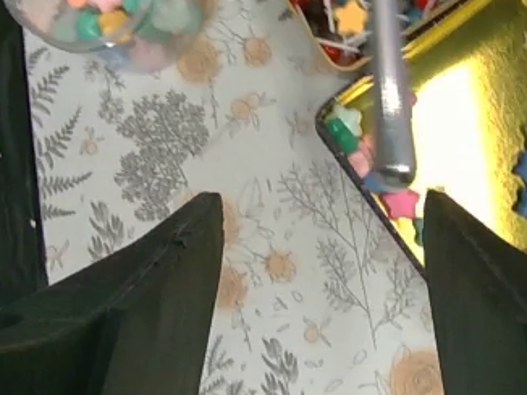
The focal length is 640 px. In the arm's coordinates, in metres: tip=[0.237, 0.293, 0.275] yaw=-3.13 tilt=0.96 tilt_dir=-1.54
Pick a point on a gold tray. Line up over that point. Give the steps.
Gold tray: at (474, 78)
Where the gripper would land: (340, 189)
Offset right in the image ≈ 0.085 m
Offset up in the image ≈ 0.070 m
Image right, in the arm's axes = (cos(yaw), sin(yaw)) = (cos(-3.13), sin(-3.13)) = (-1.000, -0.012)
Image up, in the arm's axes = (-sin(yaw), cos(yaw)) = (0.012, -1.000)
Move = offset right × image right + offset up × image up = 0.085 × (-1.000, -0.012) + 0.070 × (0.012, -1.000) = (-0.084, -0.071) m
New position = tip + move = (0.237, 0.293) + (-0.084, -0.071) = (0.153, 0.222) m
Length of the move = √((-0.084)² + (-0.071)²) = 0.110 m
Lined up before the move (within 0.02 m)? 0.110 ≥ 0.02, so no
